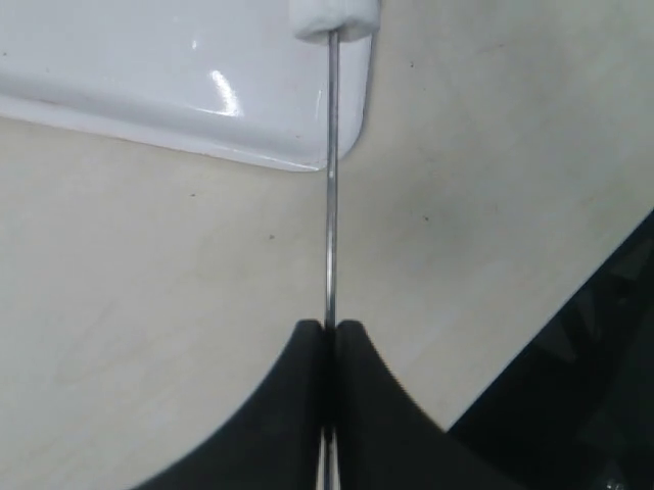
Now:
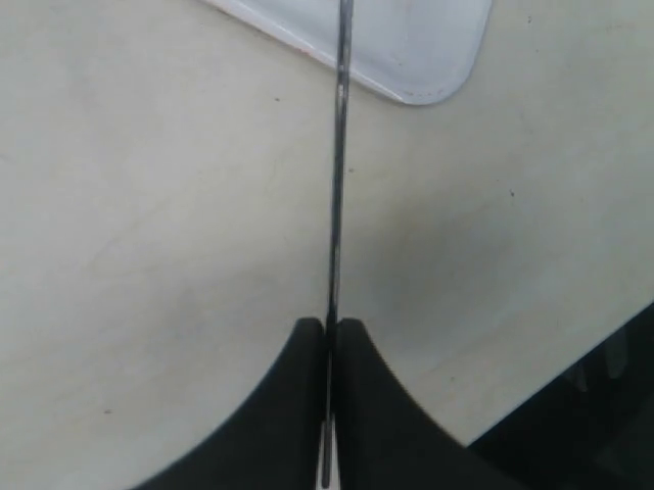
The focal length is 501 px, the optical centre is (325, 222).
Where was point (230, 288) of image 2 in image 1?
[186, 362]
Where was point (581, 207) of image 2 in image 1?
[498, 213]
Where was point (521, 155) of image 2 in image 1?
[429, 183]
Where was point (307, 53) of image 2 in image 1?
[211, 152]
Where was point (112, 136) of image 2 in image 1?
[58, 264]
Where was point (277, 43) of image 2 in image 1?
[184, 150]
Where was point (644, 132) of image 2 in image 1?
[545, 131]
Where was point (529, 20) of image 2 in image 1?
[410, 67]
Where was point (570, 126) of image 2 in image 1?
[470, 146]
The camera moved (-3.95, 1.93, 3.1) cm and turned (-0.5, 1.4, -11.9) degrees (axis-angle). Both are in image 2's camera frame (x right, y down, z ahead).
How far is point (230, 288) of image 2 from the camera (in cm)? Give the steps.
Match in image 1: (186, 362)
Lens distortion: small
Without the rotation = (186, 362) rotated by (0.5, -1.4, 11.9) degrees = (147, 325)
Disparity in x = 147 - 230 = -83 px
Pixels from centre = 147 - 325 = -178 px
Depth = (focal length · move right - pixels from centre · move ahead) / disparity = (501 · (-3.95) - (-178) · 3.1) / (-83) = (-1978.95 - (-551.8)) / (-83) = -1427.15 / (-83) = 17.2 cm
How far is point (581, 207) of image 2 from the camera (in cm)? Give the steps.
Match in image 1: (498, 213)
Lens distortion: small
Without the rotation = (498, 213) rotated by (0.5, -1.4, 11.9) degrees = (483, 243)
Disparity in x = 483 - 581 = -98 px
Pixels from centre = 483 - 325 = 158 px
Depth = (focal length · move right - pixels from centre · move ahead) / disparity = (501 · (-3.95) - 158 · 3.1) / (-98) = (-1978.95 - 489.8) / (-98) = -2468.75 / (-98) = 25.2 cm
